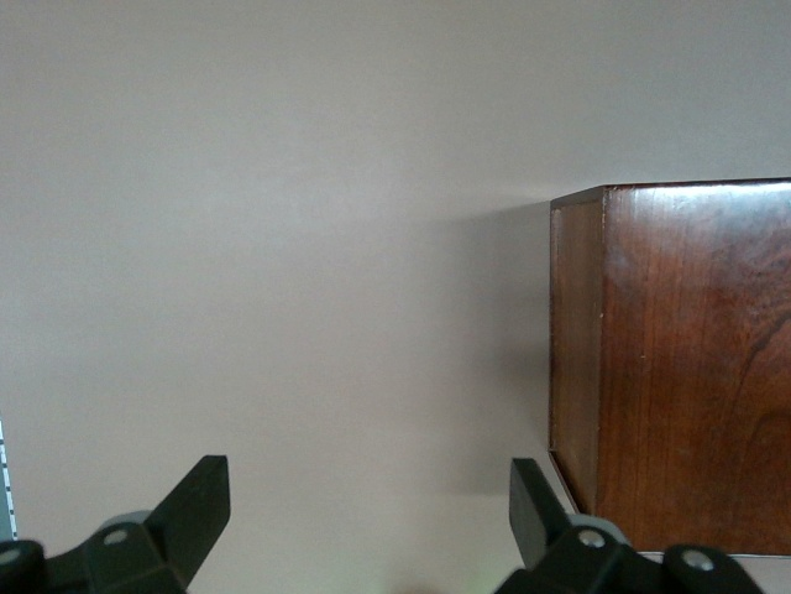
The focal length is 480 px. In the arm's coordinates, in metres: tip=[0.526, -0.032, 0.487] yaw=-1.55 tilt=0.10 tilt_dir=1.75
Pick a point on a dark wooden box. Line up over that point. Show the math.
Dark wooden box: pixel (671, 407)
Where the gripper would land: (428, 310)
Offset right in the image ≈ 0.228 m
Offset up in the image ≈ -0.065 m
Image right, in the arm's axes = (cos(yaw), sin(yaw)) = (cos(-1.55), sin(-1.55)) = (0.021, -1.000)
Image up, in the arm's axes = (-sin(yaw), cos(yaw)) = (1.000, 0.021)
Move = offset right * image right + offset up * image up = 0.228 * (0.021, -1.000) + (-0.065) * (1.000, 0.021) = (-0.060, -0.229) m
New position = tip + move = (0.526, -0.032) + (-0.060, -0.229) = (0.466, -0.261) m
Length of the move = sqrt((-0.060)^2 + (-0.229)^2) = 0.237 m
Lined up before moving (within 0.02 m)? 0.237 >= 0.02, so no
